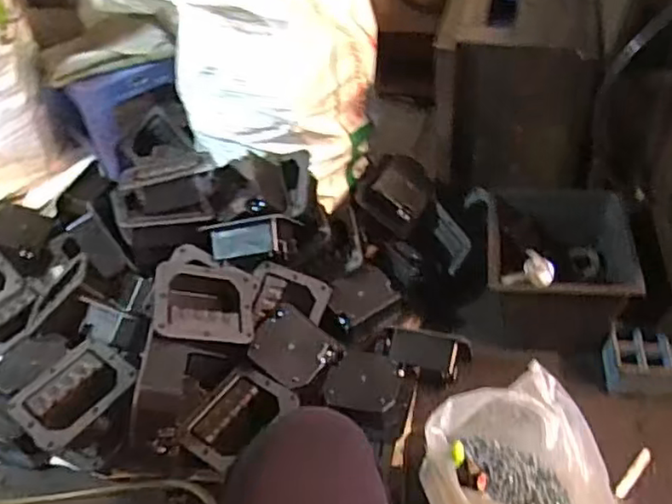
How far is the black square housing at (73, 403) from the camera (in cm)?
89.9
